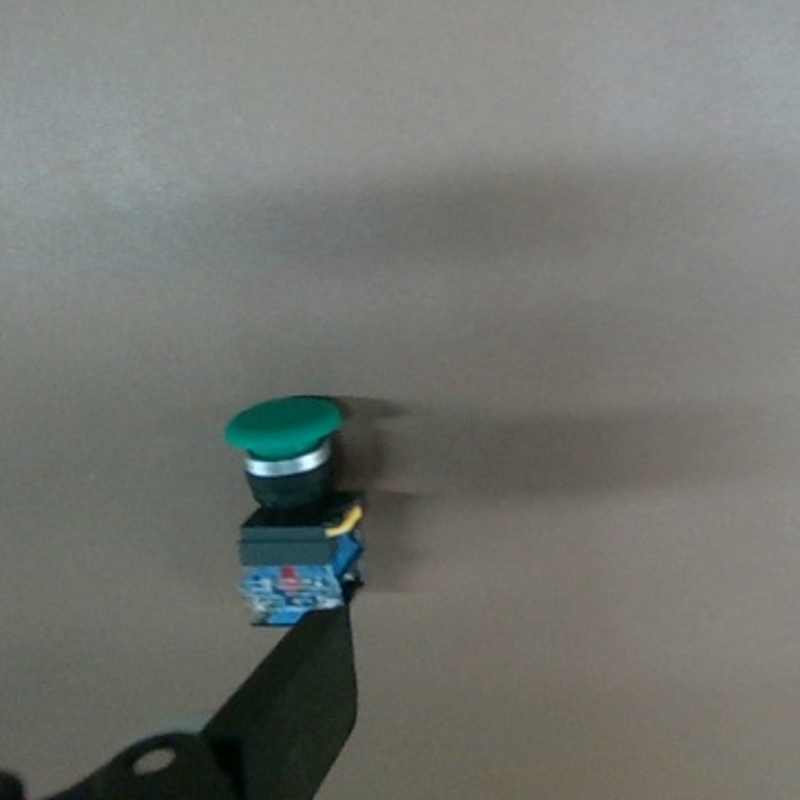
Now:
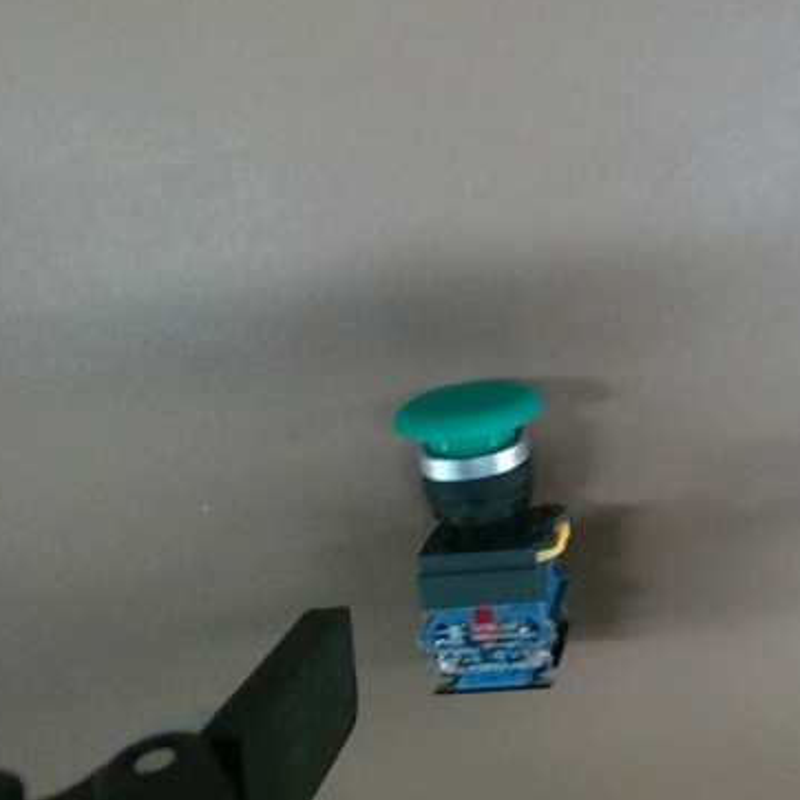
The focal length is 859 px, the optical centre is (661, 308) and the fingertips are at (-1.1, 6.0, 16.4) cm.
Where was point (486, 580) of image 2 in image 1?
[289, 547]
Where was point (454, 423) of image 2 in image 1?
[268, 436]
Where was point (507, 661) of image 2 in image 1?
[304, 605]
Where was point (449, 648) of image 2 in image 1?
[262, 594]
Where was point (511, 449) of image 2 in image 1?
[313, 454]
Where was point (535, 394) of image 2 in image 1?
[336, 413]
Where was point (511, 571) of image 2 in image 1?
[308, 542]
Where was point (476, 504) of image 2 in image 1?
[282, 494]
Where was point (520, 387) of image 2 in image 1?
[326, 406]
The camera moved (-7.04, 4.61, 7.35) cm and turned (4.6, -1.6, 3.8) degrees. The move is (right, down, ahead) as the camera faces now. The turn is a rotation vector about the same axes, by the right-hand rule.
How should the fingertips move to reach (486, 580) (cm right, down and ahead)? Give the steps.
Match in image 1: (289, 547)
Lens distortion: small
Without the rotation = (289, 547) rotated by (-4.6, 1.6, -3.8) degrees = (327, 644)
Shift in x = 327 − 486 = -159 px
Pixels from centre = 327 − 661 = -334 px
Depth = (focal length × move right − pixels from centre × move ahead) ÷ shift = (859 × (-7.04) − (-334) × 7.35) ÷ (-159) = (-6047.36 − (-2454.9)) ÷ (-159) = -3592.46 ÷ (-159) = 22.6 cm
Right of the camera = (x − centre x) × depth ÷ focal length = (486 − 661) × 22.6 ÷ 859 = -4.6 cm
Down from the camera = (y − centre y) × depth ÷ focal length = (580 − 308) × 22.6 ÷ 859 = 7.2 cm
From the fingertips = (right, down, depth) − fingertips = (-4.6, 7.2, 22.6) − (-1.1, 6.0, 16.4) = (-3.5, 1.2, 6.2) cm
Would closing now pinch that exact spot? no
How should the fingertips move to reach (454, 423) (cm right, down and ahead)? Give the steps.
Match in image 1: (268, 436)
Lens distortion: small
Without the rotation = (268, 436) rotated by (-4.6, 1.6, -3.8) degrees = (302, 531)
Shift in x = 302 − 454 = -152 px
Pixels from centre = 302 − 661 = -359 px
Depth = (focal length × move right − pixels from centre × move ahead) ÷ shift = (859 × (-7.04) − (-359) × 7.35) ÷ (-152) = (-6047.36 − (-2638.65)) ÷ (-152) = -3408.71 ÷ (-152) = 22.4 cm
Right of the camera = (x − centre x) × depth ÷ focal length = (454 − 661) × 22.4 ÷ 859 = -5.4 cm
Down from the camera = (y − centre y) × depth ÷ focal length = (423 − 308) × 22.4 ÷ 859 = 3.0 cm
From the fingertips = (right, down, depth) − fingertips = (-5.4, 3.0, 22.4) − (-1.1, 6.0, 16.4) = (-4.3, -3.0, 6.0) cm
Would closing now pinch that exact spot? no
